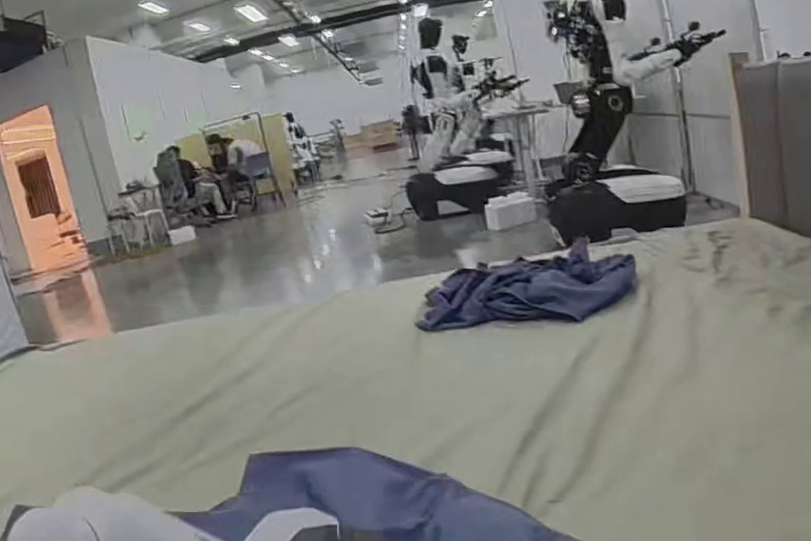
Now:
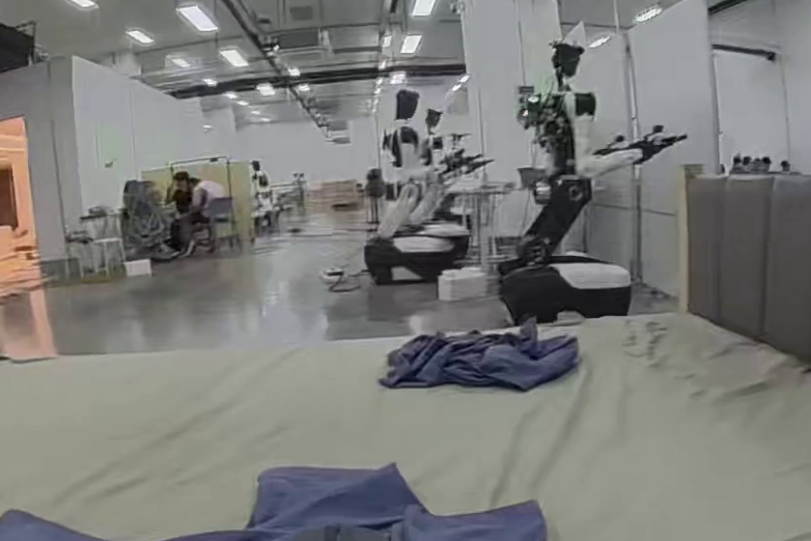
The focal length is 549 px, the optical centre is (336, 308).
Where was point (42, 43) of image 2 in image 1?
[54, 30]
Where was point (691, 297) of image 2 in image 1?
[753, 200]
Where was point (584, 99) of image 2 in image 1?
[612, 3]
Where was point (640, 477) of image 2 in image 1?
[719, 417]
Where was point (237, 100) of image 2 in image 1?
[262, 56]
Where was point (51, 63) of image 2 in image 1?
[66, 47]
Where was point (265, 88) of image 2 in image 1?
[288, 39]
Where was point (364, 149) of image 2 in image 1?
[398, 87]
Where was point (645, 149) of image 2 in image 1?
[683, 49]
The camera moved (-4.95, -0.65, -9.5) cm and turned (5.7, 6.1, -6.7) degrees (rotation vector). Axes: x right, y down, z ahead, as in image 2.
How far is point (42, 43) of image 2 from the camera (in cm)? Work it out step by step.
In image 1: (54, 30)
Lens distortion: too large to triangulate
Estimated depth ≈ 680.8 cm
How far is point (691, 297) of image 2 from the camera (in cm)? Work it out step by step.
In image 1: (753, 200)
Lens distortion: too large to triangulate
Estimated depth ≈ 118.3 cm
